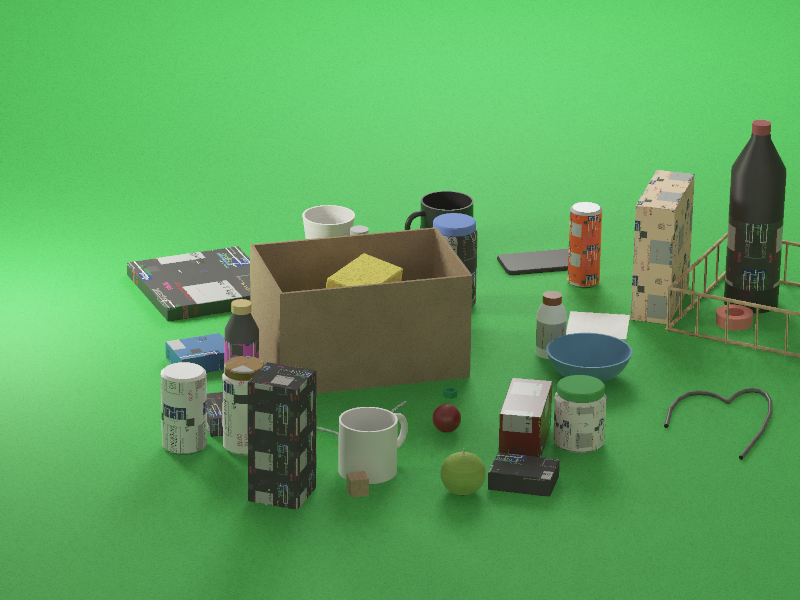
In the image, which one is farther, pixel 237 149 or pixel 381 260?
pixel 237 149

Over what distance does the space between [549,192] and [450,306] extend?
819 mm

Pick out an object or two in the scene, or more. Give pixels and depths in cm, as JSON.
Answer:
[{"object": "box", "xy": [281, 435], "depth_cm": 455.9}]

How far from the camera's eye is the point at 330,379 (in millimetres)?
4951

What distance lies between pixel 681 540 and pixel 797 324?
787 millimetres

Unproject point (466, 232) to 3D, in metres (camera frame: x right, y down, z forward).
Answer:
(0.106, -0.107, 5.190)

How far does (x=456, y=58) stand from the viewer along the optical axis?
6378mm

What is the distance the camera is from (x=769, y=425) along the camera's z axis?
4.870 m

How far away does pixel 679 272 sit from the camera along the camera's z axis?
206.41 inches

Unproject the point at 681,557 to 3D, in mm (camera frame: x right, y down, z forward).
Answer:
(387, 354, 4481)

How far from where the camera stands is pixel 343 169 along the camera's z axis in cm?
581.9

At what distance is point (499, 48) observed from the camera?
6436mm

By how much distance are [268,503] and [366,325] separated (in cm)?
42.9

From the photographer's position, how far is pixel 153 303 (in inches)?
206.67

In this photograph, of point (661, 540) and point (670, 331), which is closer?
point (661, 540)

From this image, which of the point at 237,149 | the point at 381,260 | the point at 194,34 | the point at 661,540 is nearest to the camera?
the point at 661,540

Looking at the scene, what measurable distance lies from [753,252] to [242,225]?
2.984ft

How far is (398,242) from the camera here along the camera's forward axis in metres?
5.110
